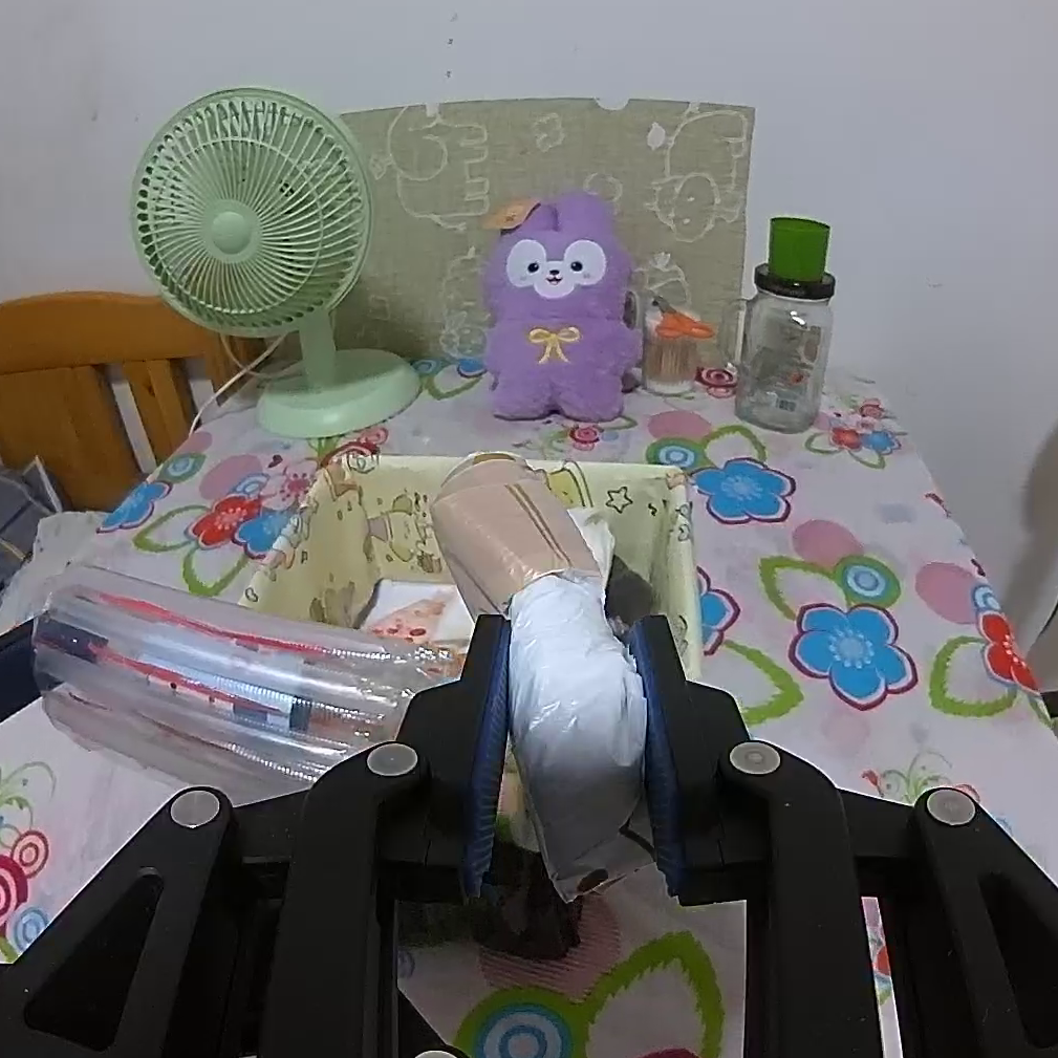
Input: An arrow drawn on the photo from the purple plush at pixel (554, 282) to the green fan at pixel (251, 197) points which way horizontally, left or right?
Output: Left
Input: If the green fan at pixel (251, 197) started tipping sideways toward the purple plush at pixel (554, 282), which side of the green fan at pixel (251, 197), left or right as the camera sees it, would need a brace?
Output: Right
